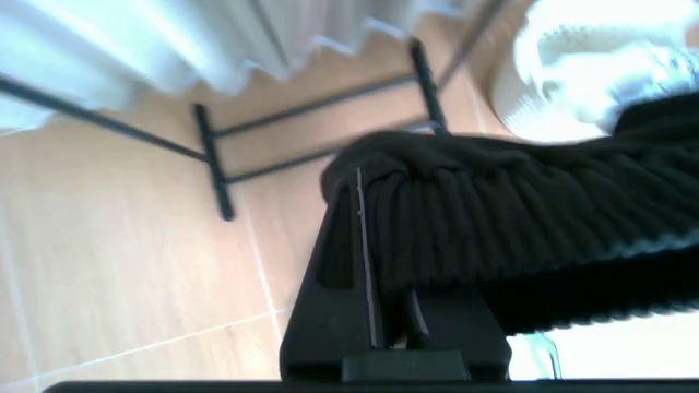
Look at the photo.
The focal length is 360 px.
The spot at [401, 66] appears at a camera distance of 1204 millimeters.
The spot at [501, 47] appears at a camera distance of 1197 millimeters.
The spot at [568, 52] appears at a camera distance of 1122 millimeters.
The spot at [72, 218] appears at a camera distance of 1201 millimeters.
